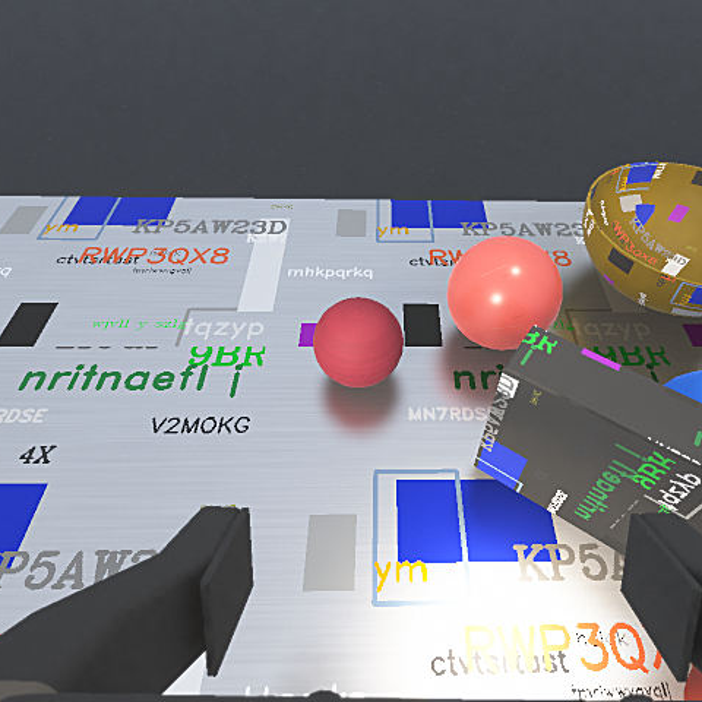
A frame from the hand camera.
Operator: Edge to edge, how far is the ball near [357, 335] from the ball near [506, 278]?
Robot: Around 2.7 cm.
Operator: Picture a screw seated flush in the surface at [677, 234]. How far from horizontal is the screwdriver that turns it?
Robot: Around 51°.
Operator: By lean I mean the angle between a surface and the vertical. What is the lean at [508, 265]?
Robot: Around 70°.
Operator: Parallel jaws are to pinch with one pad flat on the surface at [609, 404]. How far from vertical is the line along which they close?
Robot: Around 0°.
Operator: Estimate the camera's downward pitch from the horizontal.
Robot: Around 50°.
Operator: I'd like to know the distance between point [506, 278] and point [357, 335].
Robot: Around 7.1 cm.
